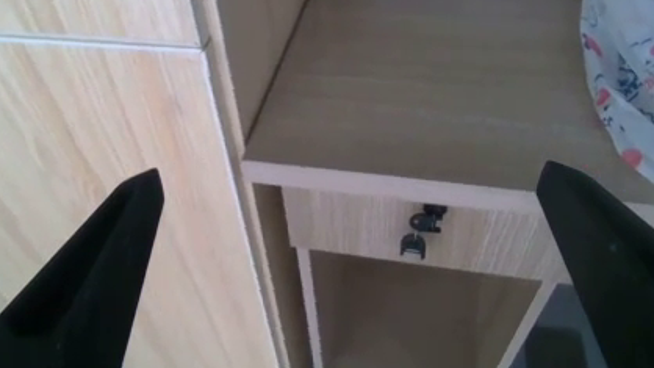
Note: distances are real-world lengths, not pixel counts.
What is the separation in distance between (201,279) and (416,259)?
0.26m

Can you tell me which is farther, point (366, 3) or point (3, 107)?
point (366, 3)

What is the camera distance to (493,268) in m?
0.53

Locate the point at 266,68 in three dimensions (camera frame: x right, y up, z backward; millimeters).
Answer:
(-58, 110, -493)

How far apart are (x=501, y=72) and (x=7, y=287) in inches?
27.95

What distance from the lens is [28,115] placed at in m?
0.44

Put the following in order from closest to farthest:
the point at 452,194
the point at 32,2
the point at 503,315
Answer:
1. the point at 32,2
2. the point at 452,194
3. the point at 503,315

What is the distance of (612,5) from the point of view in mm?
475

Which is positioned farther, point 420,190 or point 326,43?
point 326,43

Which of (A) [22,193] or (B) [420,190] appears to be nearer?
(B) [420,190]

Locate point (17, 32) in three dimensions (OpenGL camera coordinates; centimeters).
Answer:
(-23.5, 11.5, -38.0)

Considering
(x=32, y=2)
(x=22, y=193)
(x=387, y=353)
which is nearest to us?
(x=32, y=2)

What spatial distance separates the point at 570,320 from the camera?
103.5 cm

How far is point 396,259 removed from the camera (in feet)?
1.72

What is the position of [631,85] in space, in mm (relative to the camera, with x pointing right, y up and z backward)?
(245, 79, -431)

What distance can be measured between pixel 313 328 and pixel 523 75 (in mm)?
418

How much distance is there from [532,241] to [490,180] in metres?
0.10

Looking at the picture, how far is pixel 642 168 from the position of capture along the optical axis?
0.42 meters

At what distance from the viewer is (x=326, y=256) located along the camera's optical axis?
0.69m

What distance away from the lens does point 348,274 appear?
0.99m

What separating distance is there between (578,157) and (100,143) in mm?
418

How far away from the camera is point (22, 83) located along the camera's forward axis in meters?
0.42

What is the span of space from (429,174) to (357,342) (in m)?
0.56
